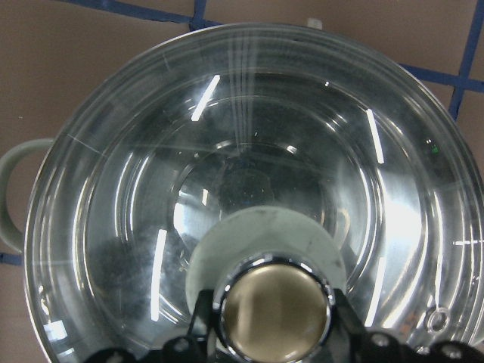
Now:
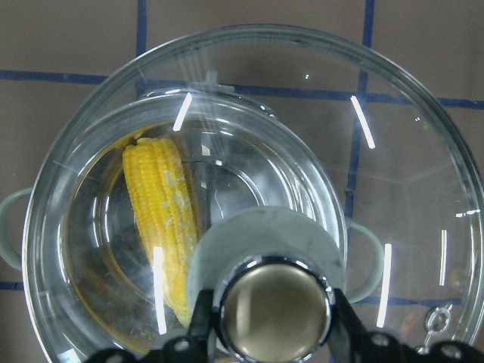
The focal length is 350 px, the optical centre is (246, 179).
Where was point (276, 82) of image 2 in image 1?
hidden
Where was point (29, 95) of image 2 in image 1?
[55, 20]
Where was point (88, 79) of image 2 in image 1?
[132, 10]
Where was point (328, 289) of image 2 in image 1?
moved
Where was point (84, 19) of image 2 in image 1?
out of view
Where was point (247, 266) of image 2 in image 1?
moved
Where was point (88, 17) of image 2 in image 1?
out of view
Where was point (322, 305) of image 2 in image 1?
moved
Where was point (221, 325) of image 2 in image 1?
moved
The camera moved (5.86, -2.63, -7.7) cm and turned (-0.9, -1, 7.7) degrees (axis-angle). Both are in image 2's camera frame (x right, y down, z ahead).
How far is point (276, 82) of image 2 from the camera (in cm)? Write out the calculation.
Same point in image 1: hidden, so can't triangulate
Depth by eye ~ 38.1 cm
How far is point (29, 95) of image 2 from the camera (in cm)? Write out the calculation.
Same point in image 1: (55, 20)
Lens distortion: small
Without the rotation = (55, 20) rotated by (0.9, 1, -7.7) degrees = (42, 42)
Disparity in y = 42 - 95 = -53 px
Pixels from centre = 42 - 179 = -137 px
Depth = (focal length * move down - pixels from centre * move ahead) / disparity = (350 * (-2.63) - (-137) * (-7.7)) / (-53) = (-920.5 - 1054.9) / (-53) = -1975.4 / (-53) = 37.3 cm
